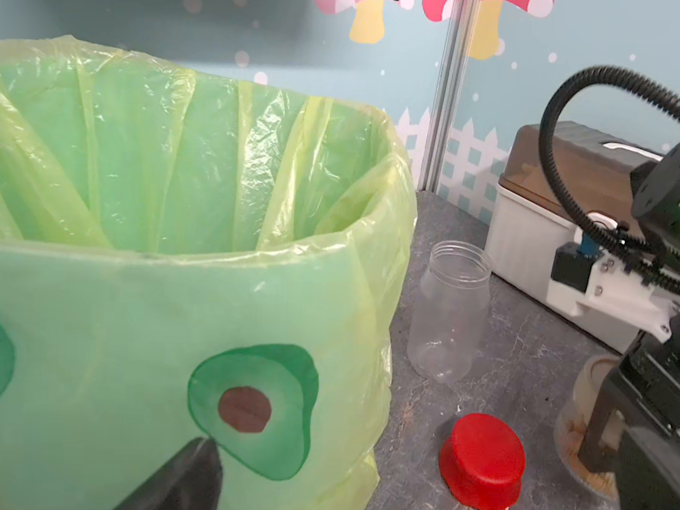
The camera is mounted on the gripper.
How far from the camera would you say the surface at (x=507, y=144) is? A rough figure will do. 76 cm.
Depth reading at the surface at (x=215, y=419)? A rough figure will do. 14 cm.
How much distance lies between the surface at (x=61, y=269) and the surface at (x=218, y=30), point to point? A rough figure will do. 53 cm.
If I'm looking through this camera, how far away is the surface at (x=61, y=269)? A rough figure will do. 12 cm.
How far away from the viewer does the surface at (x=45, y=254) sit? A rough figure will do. 12 cm.
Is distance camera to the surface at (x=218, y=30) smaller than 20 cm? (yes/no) No.
